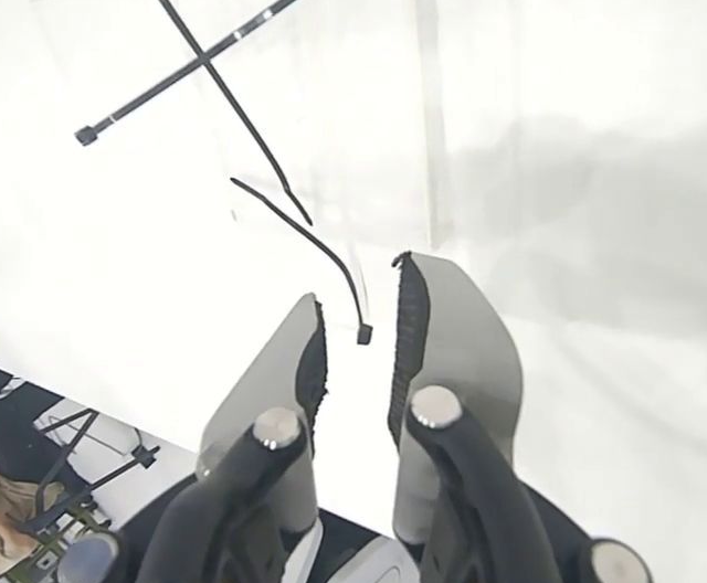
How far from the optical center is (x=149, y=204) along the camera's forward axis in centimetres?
23.6

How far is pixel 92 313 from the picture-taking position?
13.42 inches

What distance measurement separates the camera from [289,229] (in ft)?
0.64

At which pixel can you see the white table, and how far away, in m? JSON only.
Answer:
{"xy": [698, 24], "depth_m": 0.100}

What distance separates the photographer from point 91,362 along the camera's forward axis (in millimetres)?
393

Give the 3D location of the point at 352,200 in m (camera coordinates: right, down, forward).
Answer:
(0.001, -0.031, 0.170)

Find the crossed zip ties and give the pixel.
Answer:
(206, 62)

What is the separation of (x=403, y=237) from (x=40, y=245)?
0.27 meters

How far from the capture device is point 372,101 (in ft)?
0.48

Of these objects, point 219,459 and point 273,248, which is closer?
point 219,459

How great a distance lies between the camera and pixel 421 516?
0.265ft

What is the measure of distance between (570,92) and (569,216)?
3.2 centimetres

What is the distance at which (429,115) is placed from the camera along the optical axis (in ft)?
0.46

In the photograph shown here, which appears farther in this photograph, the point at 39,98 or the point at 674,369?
the point at 39,98

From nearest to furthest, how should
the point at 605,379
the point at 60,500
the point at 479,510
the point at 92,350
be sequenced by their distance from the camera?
the point at 479,510 < the point at 605,379 < the point at 92,350 < the point at 60,500

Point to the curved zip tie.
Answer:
(324,252)

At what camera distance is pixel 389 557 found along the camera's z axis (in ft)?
1.81

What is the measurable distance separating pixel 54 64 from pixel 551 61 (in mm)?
205

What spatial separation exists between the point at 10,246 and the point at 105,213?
0.487ft

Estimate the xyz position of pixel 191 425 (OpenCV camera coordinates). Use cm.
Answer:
(-11.1, 9.4, 35.3)
